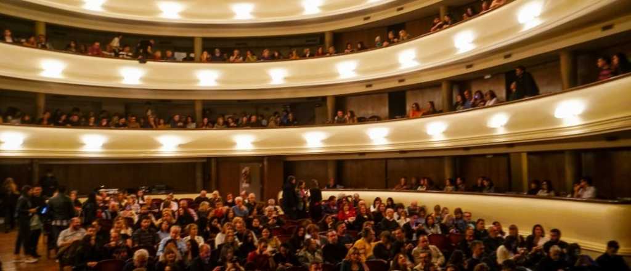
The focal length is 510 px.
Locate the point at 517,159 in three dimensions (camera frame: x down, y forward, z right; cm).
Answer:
(73, 1549, 608)

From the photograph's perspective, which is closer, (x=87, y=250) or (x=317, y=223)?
(x=87, y=250)

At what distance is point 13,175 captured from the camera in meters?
17.3

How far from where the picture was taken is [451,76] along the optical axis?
1695 centimetres

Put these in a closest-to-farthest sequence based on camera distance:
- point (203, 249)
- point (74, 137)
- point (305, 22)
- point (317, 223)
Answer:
point (203, 249), point (317, 223), point (74, 137), point (305, 22)

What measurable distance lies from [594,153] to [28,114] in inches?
732

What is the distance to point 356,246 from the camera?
905cm

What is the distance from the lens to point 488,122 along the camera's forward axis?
47.3 feet

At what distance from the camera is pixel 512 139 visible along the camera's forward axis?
1362cm

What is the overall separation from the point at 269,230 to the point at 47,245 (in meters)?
5.59

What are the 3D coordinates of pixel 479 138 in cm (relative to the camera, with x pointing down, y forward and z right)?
(8, 1478, 471)

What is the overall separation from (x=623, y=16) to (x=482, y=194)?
228 inches

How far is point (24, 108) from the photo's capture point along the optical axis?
19016 mm

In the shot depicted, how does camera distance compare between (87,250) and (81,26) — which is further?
(81,26)

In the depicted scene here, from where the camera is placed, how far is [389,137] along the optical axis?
18047mm

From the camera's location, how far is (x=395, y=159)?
19594 mm

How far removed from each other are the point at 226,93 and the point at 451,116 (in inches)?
384

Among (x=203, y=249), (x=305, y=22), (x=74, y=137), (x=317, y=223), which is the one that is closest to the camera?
(x=203, y=249)

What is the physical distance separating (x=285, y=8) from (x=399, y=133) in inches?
308

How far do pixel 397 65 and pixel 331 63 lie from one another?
2.91 meters

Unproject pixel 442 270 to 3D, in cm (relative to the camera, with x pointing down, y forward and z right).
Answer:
(219, 837, 206)

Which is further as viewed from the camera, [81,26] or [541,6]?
[81,26]

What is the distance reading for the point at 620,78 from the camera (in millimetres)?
9945
